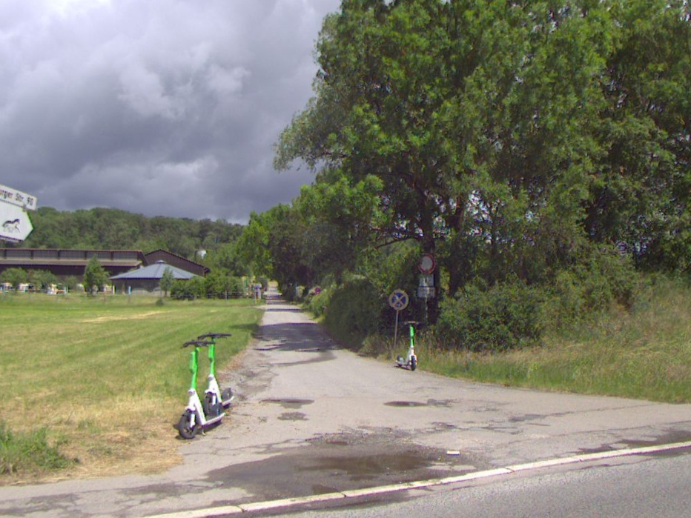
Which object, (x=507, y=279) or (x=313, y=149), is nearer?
(x=507, y=279)

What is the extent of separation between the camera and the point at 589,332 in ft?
56.9

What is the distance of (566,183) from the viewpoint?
17.5 m

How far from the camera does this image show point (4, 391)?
11.4 meters

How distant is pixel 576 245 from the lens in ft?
65.1

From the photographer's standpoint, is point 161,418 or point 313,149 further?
point 313,149

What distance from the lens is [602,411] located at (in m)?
10.9

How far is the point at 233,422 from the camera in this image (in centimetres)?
952

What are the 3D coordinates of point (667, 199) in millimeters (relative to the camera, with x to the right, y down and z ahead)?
(9001, -1576, 21101)

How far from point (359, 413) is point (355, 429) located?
1.13 metres

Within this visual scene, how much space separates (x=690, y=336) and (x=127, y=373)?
1144 centimetres

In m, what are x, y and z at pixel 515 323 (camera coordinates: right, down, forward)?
(4.00, 1.47, 17.47)

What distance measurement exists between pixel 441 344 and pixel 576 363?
428 cm

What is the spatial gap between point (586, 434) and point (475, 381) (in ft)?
17.3

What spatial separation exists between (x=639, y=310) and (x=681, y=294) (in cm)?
176

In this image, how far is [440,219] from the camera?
26992mm

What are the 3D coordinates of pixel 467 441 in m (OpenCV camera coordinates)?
(1.44, 2.08, 8.67)

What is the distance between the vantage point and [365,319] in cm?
2477

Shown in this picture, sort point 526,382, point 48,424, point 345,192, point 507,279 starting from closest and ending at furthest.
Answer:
1. point 48,424
2. point 526,382
3. point 507,279
4. point 345,192

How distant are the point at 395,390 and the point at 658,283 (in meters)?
9.55

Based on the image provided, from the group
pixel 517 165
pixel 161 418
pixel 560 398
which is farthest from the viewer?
pixel 517 165

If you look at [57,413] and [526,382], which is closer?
[57,413]

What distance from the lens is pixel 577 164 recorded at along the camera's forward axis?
17.4 meters
